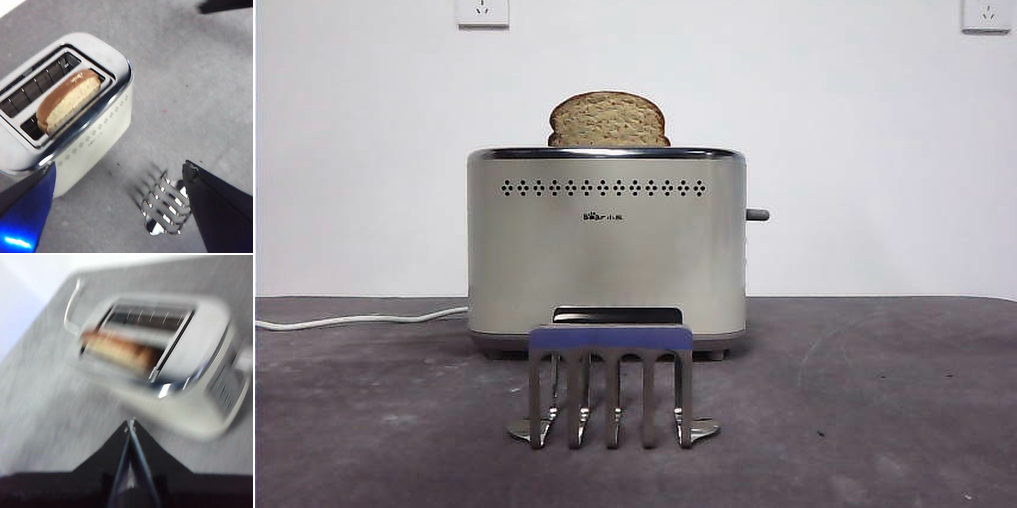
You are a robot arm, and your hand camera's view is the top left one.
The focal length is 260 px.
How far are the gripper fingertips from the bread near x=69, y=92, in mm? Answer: I'd put it at 222 millimetres.
